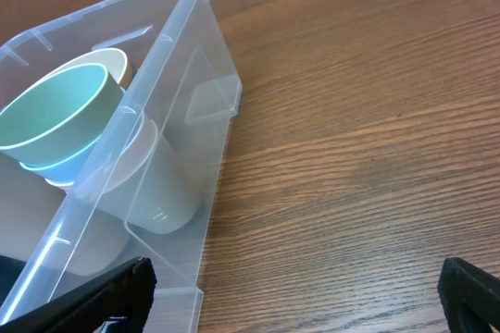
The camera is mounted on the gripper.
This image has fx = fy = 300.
Q: Ignoring left-right and up-down, how far ahead of the fingers along the approach axis is the teal cup at (74, 117)? Roughly is fine.
A: ~8 cm
Q: Ignoring left-right and up-down, how far ahead of the fingers along the approach axis is the container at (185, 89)? Roughly is fine.
A: ~17 cm
Q: How much do the fingers need to go left or right to get in line with the container? Roughly is fine.
A: Left 9 cm
Q: sideways offset the teal cup at (74, 117) vs gripper
Roughly is fine.
A: Left 12 cm
Q: vertical offset, wrist-cam image, gripper line to the container
Roughly is fine.
A: Up 3 cm
